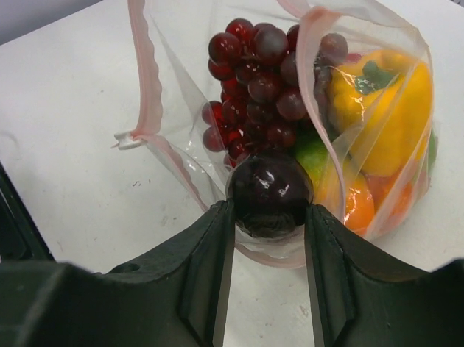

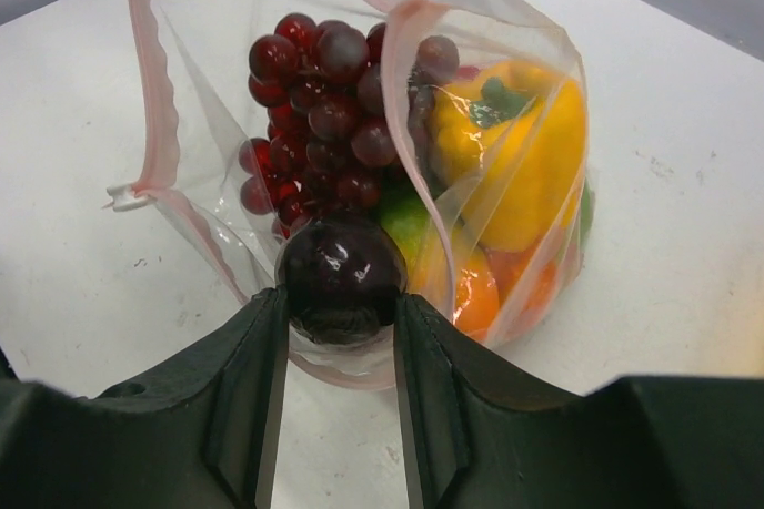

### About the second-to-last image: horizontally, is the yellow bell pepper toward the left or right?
right

